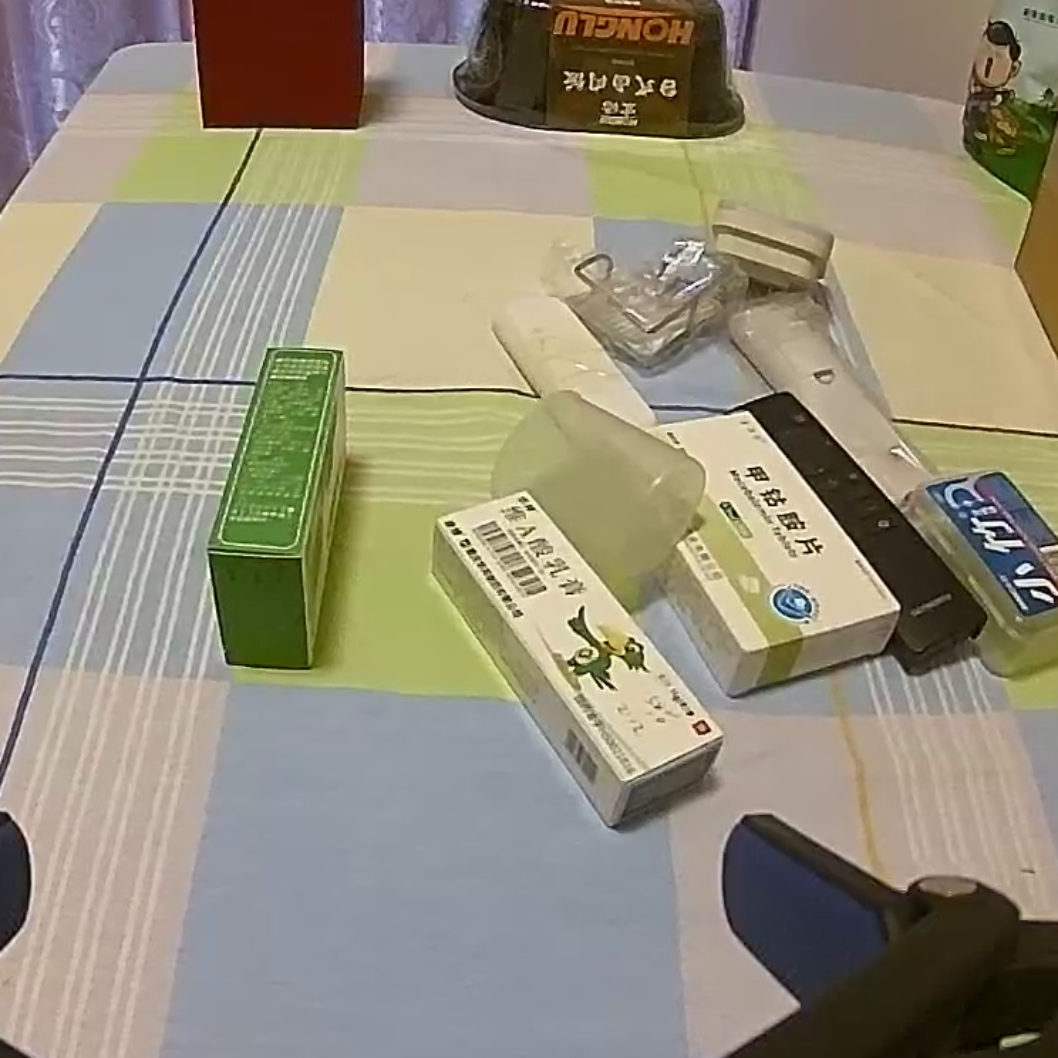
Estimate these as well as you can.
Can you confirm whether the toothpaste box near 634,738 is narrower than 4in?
Yes.

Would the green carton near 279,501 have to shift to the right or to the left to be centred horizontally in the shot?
Right.

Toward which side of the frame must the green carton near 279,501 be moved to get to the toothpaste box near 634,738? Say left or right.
Right.

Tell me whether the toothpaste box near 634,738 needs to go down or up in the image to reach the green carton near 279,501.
Up.

